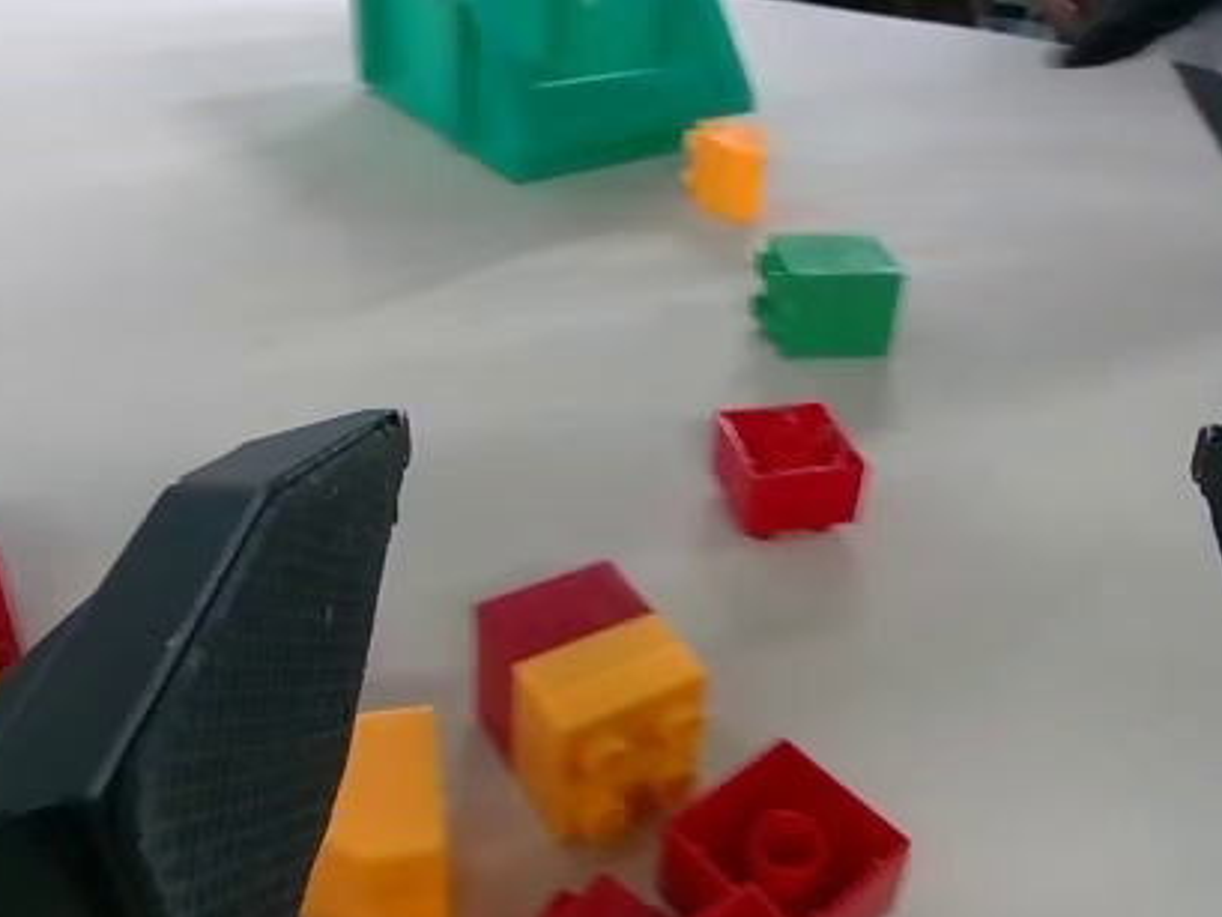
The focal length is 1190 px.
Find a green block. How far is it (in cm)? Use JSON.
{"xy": [829, 288], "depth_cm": 35.3}
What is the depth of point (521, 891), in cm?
19.3
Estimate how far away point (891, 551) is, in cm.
27.8
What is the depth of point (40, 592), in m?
0.237
